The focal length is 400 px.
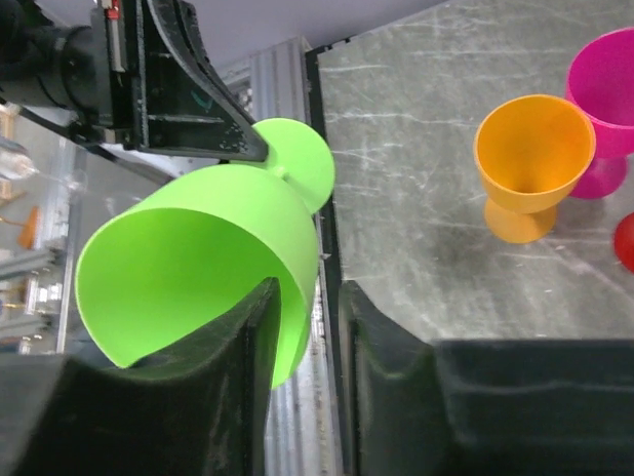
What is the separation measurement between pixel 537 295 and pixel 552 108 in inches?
7.98

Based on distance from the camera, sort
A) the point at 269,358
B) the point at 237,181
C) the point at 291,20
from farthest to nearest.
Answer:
the point at 291,20 > the point at 237,181 > the point at 269,358

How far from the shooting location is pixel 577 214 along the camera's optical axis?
1.392ft

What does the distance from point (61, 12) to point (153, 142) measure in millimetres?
520

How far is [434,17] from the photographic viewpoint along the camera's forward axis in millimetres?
559

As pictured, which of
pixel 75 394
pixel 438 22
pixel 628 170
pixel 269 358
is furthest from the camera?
pixel 438 22

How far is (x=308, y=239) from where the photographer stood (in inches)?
6.38

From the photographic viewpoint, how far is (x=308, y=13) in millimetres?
605

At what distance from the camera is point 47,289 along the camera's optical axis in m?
0.740

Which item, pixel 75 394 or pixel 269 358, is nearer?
pixel 75 394

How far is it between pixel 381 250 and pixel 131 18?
35.6 centimetres

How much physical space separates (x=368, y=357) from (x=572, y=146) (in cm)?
32.4

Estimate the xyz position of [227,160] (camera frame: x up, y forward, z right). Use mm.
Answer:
(51, 269, -60)

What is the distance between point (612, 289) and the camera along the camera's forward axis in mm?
395

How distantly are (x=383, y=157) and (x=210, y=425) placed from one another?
0.503m

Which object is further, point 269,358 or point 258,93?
point 258,93

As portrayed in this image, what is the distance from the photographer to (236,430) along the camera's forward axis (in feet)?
0.254

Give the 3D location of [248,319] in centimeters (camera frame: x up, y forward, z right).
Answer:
(-2.1, 10.4, -1.7)

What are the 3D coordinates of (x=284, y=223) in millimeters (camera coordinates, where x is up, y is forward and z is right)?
(5, 147, -12)

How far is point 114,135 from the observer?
0.257 m

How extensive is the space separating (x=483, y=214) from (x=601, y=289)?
0.458ft

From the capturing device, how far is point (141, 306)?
0.510 feet

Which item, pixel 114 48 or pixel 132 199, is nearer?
pixel 114 48
